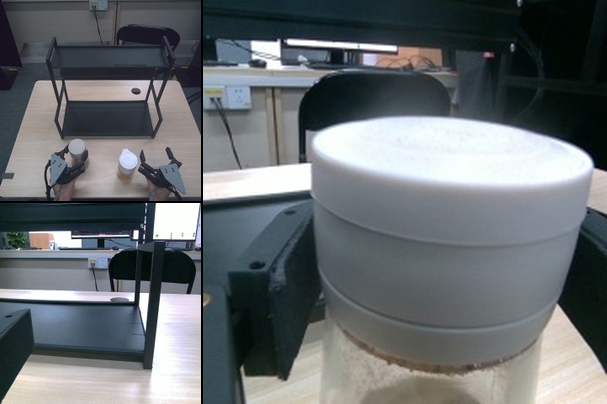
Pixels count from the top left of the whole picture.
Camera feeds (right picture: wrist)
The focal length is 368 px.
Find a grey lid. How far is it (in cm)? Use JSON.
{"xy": [446, 202], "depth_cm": 5.6}
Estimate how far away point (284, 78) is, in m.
1.461
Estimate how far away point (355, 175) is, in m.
0.060
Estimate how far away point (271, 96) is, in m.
1.468
